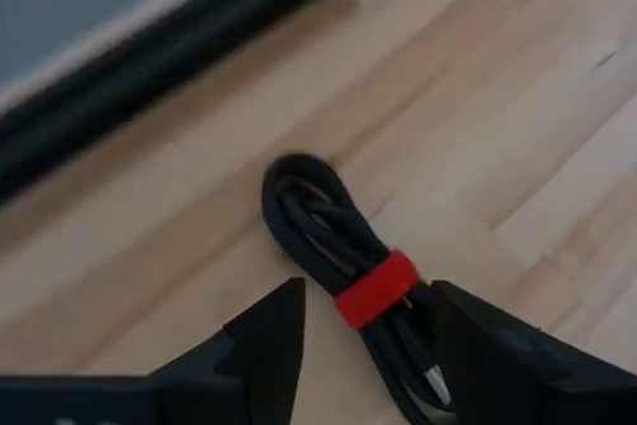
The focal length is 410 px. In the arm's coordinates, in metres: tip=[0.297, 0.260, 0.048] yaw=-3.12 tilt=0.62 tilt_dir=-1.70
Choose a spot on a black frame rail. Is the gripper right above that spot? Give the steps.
Black frame rail: pixel (84, 89)
Spot straight below the gripper: (356, 311)
Gap right in the image ≈ -0.100 m
Gap up in the image ≈ 0.078 m
Image right, in the arm's axes = (cos(yaw), sin(yaw)) = (cos(-3.12), sin(-3.12)) = (-1.000, -0.022)
Image up, in the arm's axes = (-sin(yaw), cos(yaw)) = (0.022, -1.000)
Move = gap right × image right + gap up × image up = -0.100 × (-1.000, -0.022) + 0.078 × (0.022, -1.000) = (0.102, -0.076) m
New position = tip + move = (0.297, 0.260) + (0.102, -0.076) = (0.399, 0.184) m
Length of the move = √(0.102² + (-0.076)²) = 0.127 m
Lined up (within 0.02 m)? 0.127 ≥ 0.02, so no
